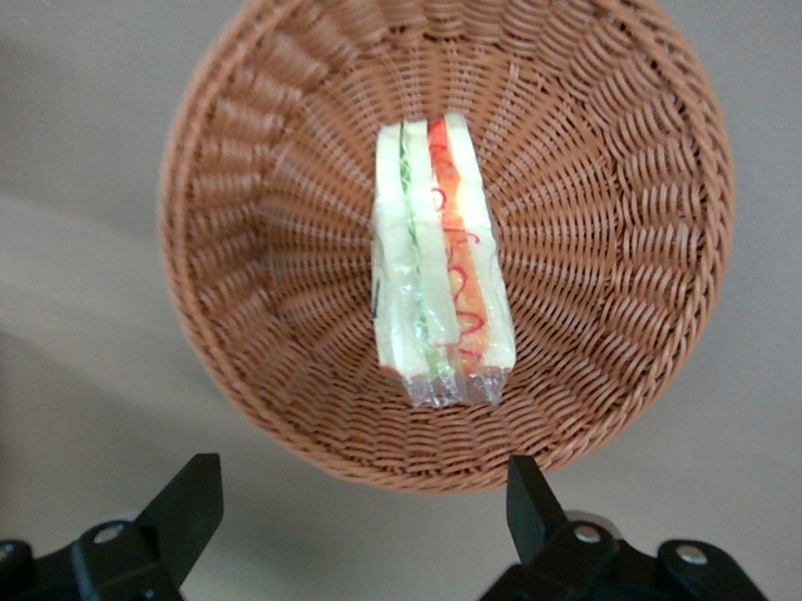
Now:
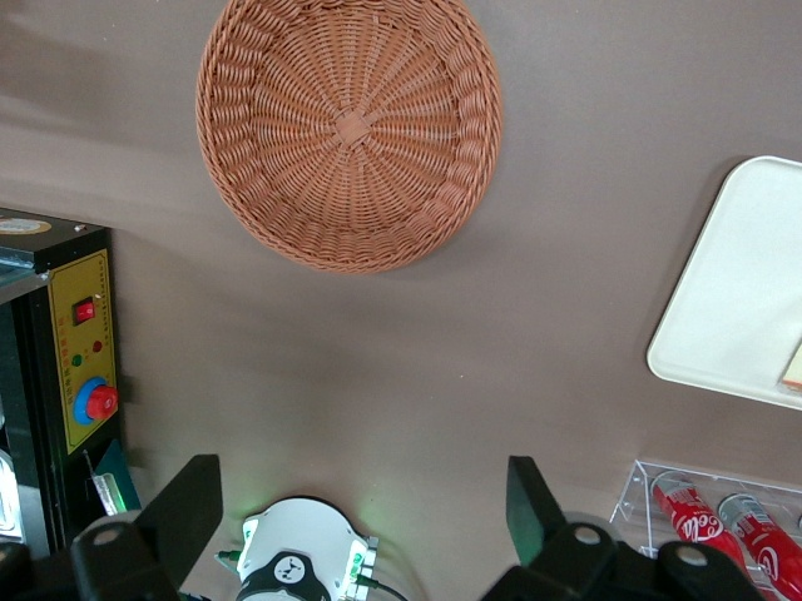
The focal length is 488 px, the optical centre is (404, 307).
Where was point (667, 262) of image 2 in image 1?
out of view
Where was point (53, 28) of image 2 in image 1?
out of view
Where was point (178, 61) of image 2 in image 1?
[152, 82]
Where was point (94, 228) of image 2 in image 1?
out of view
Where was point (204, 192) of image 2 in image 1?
[161, 299]
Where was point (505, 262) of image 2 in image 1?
[637, 481]
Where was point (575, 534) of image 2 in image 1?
on the gripper
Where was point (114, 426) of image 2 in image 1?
out of view
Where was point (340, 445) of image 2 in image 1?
out of view
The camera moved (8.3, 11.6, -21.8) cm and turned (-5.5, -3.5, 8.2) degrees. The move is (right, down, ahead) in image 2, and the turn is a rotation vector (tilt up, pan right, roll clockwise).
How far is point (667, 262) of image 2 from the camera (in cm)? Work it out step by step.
Same point in image 1: out of view, so can't triangulate
Estimated depth ~ 54.3 cm
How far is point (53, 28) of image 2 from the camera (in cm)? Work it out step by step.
Same point in image 1: out of view, so can't triangulate
Estimated depth ~ 49.7 cm
